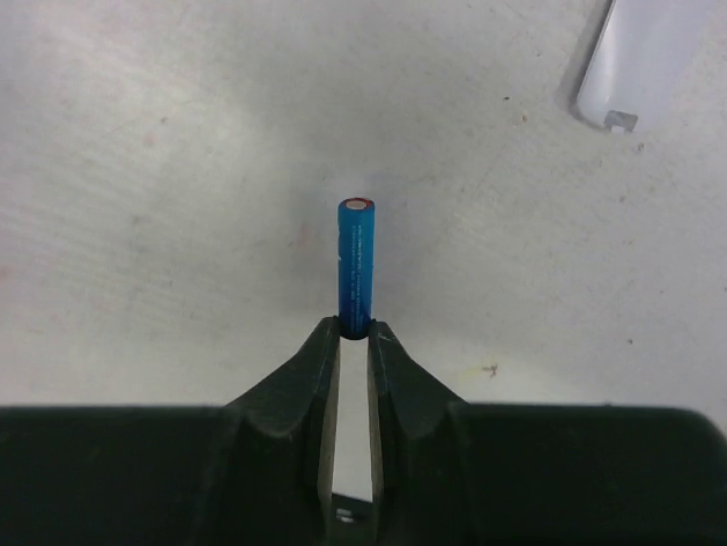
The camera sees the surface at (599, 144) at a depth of 14.4 cm.
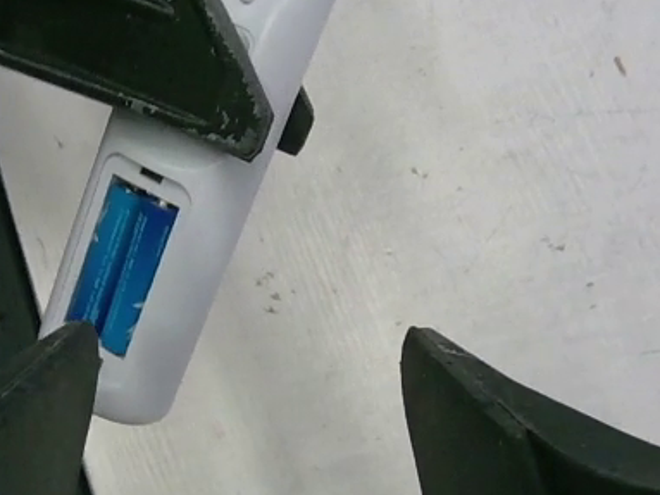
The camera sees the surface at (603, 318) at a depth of 35.9 cm.
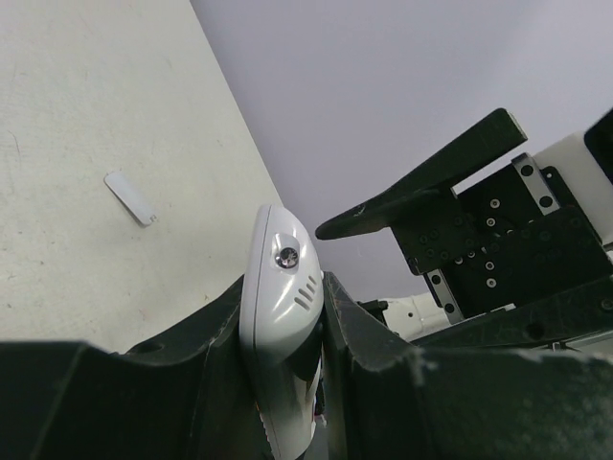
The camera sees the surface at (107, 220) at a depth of 34.2 cm.
